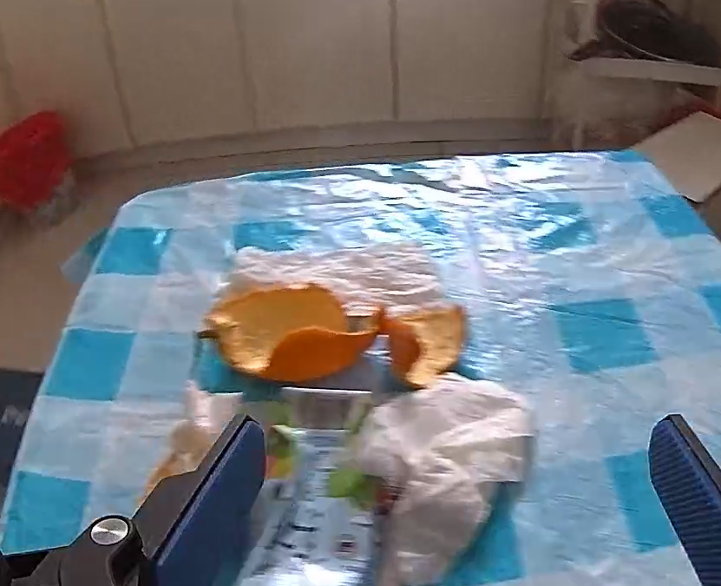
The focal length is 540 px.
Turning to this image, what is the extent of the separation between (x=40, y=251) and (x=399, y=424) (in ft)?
4.182

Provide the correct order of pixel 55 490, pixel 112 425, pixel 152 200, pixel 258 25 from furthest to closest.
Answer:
pixel 258 25 → pixel 152 200 → pixel 112 425 → pixel 55 490

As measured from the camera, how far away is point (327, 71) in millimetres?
1217

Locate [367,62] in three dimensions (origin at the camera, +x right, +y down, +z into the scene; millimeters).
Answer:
(2, -547, 1197)

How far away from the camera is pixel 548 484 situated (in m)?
0.236

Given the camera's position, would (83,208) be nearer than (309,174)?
No

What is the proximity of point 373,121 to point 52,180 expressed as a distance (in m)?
0.864

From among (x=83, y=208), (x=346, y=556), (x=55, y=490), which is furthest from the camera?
(x=83, y=208)

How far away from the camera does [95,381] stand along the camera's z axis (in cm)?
31.2

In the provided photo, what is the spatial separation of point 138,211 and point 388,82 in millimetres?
935

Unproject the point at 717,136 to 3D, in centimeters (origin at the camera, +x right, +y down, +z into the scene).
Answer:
(66.1, -29.8, 81.2)

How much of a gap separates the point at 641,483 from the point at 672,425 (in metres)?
0.165

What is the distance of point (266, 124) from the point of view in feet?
4.341

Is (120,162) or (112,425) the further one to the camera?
(120,162)

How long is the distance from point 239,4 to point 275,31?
0.112 m

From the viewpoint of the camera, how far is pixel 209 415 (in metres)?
0.244

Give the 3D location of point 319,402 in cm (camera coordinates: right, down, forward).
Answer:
(-1.9, 5.0, 24.1)

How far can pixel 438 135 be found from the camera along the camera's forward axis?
1.320 m

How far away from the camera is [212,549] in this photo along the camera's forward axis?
0.088 metres

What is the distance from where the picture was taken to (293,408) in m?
0.242

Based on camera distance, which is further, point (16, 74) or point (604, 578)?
point (16, 74)

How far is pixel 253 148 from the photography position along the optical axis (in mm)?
1366

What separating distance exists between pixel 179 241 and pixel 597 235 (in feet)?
1.062
